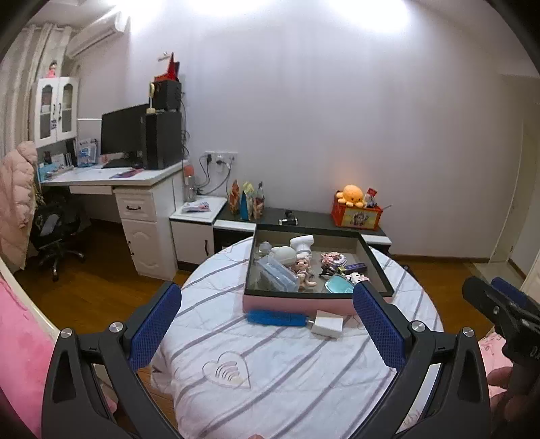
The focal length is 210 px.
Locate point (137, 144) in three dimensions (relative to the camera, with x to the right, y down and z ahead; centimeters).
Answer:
(-92.8, -56.7, 123.3)

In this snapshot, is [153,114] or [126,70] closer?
[153,114]

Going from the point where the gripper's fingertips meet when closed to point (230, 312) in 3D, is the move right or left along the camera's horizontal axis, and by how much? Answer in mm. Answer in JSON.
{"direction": "left", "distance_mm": 59}

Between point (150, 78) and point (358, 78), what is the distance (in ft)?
5.125

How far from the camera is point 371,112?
1.187 meters

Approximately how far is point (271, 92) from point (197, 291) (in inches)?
51.71

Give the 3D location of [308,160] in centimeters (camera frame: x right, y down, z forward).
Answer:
(30.2, -42.9, 139.0)

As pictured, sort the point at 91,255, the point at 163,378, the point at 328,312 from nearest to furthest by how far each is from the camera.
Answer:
the point at 163,378 → the point at 328,312 → the point at 91,255

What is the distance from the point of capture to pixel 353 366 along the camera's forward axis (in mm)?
241

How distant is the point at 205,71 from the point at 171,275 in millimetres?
1461

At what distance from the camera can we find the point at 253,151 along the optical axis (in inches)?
54.86

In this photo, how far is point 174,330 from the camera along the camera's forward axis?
284mm

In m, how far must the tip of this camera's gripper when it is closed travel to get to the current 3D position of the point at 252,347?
0.214

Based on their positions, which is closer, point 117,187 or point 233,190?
point 117,187

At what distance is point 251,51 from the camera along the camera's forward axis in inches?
42.08

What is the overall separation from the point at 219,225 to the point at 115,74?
1.695 meters

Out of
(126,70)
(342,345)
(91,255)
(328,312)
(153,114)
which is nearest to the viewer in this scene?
(342,345)

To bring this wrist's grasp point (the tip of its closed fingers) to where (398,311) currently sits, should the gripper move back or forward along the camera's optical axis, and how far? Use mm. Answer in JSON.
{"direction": "back", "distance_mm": 58}

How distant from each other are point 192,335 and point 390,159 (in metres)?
1.622

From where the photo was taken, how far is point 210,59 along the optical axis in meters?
1.100

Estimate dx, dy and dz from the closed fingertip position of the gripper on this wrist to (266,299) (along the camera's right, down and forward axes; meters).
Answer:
(0.003, 0.090, 0.193)

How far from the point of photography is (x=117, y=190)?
0.999 metres

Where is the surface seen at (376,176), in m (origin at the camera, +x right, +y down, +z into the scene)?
(0.838, -0.343, 1.385)

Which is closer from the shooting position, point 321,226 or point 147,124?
point 147,124

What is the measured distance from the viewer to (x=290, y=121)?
1.280 m

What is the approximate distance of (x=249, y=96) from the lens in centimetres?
122.2

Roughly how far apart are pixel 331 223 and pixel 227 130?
969 mm
